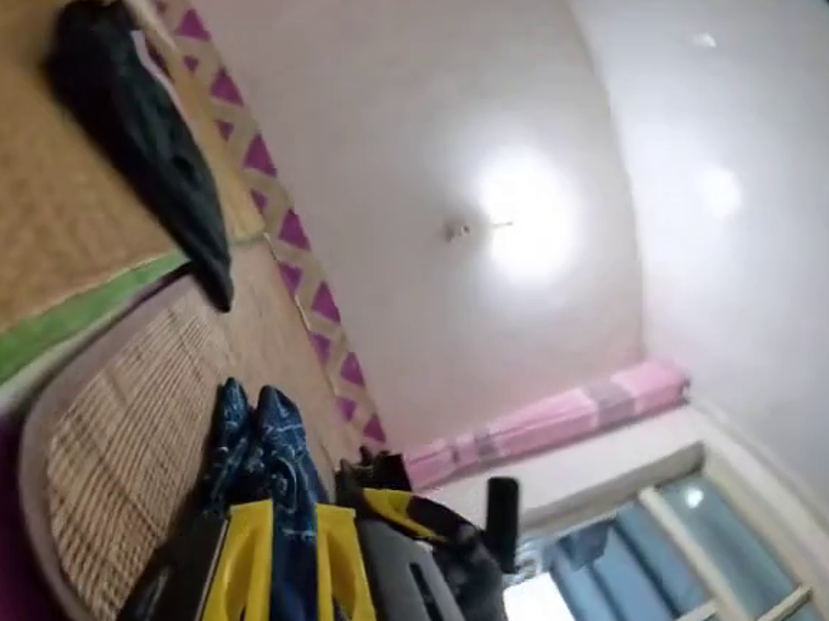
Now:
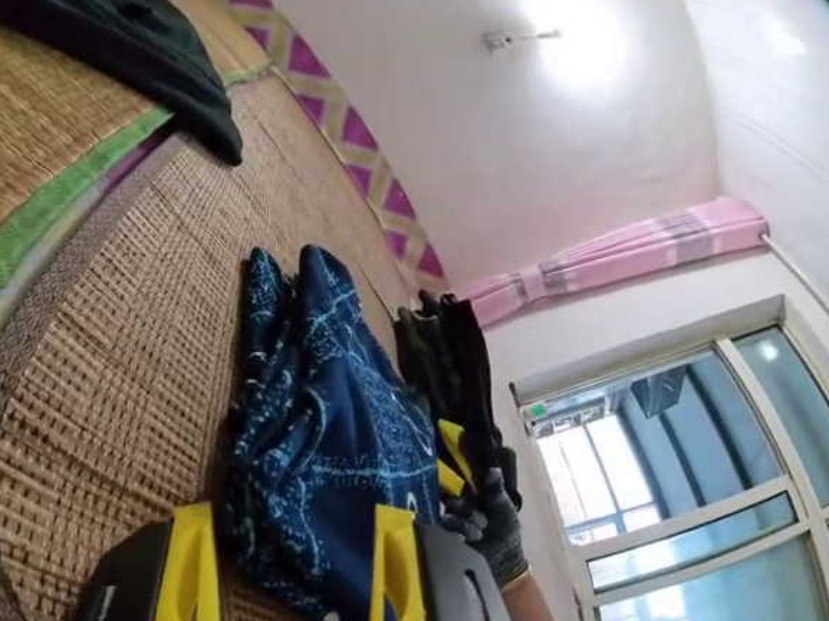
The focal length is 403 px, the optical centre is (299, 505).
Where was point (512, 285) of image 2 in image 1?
[446, 451]
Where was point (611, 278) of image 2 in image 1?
[538, 444]
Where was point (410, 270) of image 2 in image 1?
[355, 433]
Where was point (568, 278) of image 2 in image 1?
[498, 445]
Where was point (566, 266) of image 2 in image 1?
[497, 435]
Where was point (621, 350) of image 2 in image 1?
[549, 507]
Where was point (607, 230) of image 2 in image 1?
[537, 400]
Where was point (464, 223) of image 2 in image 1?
[408, 394]
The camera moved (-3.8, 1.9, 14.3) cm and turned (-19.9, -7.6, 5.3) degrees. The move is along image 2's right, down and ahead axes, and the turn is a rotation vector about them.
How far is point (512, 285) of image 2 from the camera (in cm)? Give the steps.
Match in image 1: (446, 451)
Lens distortion: too large to triangulate
Depth ≈ 202.7 cm
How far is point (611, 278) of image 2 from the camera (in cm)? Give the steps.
Match in image 1: (538, 444)
Lens distortion: too large to triangulate
Depth ≈ 177.2 cm
